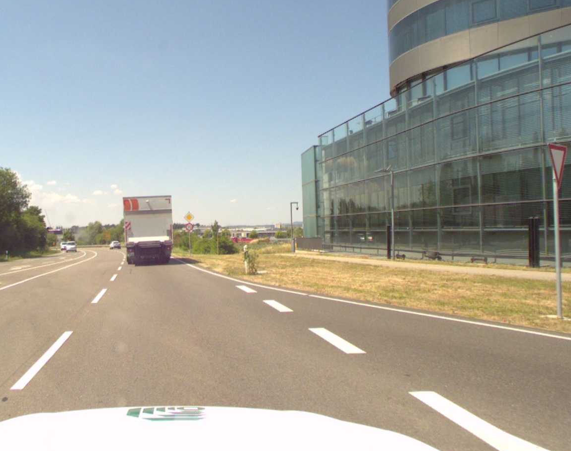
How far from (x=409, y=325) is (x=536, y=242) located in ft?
48.2

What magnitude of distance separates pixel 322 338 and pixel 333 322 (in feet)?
3.92

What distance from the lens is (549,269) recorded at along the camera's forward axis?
1965 centimetres

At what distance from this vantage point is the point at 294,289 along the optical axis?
12.3 meters

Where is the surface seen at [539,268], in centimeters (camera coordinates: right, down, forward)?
(840, 151, 1977)

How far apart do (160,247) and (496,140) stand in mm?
16750

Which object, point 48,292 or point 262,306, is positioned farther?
point 48,292

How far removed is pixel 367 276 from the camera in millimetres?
15740

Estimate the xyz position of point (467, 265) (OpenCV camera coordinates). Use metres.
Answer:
(6.82, 1.58, 21.76)

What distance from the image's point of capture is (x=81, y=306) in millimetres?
9172

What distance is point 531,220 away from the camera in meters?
21.0

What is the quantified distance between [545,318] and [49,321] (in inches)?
320

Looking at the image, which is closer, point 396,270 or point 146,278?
point 146,278

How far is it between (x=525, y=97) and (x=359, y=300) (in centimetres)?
1610

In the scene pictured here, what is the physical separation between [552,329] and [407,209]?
826 inches

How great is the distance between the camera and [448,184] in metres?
26.5

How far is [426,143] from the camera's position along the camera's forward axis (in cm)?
2780

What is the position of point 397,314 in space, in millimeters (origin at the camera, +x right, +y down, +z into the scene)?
(1788, 1512, 9133)

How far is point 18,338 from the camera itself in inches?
245

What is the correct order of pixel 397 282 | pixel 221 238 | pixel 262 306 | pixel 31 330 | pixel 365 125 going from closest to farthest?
pixel 31 330 → pixel 262 306 → pixel 397 282 → pixel 365 125 → pixel 221 238

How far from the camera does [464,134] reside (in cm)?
2562

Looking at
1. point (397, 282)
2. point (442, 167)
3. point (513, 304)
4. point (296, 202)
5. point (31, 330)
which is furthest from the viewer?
point (296, 202)
